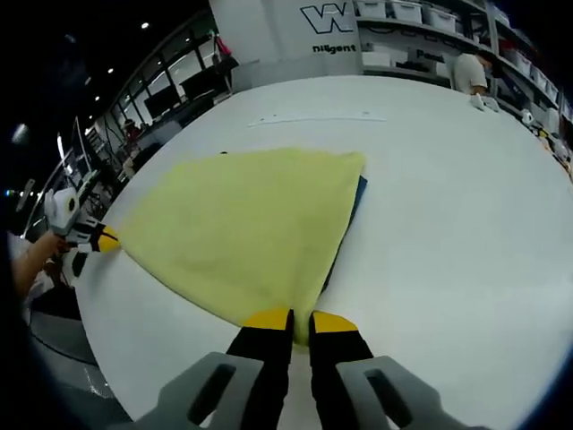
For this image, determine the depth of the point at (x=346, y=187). 17.2 centimetres
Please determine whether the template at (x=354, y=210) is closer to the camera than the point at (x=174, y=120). yes
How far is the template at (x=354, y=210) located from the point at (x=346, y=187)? 2.4 centimetres
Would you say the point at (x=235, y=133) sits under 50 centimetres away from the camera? yes
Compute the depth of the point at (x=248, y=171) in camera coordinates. 23.0 centimetres
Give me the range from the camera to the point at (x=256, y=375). 4.7 centimetres
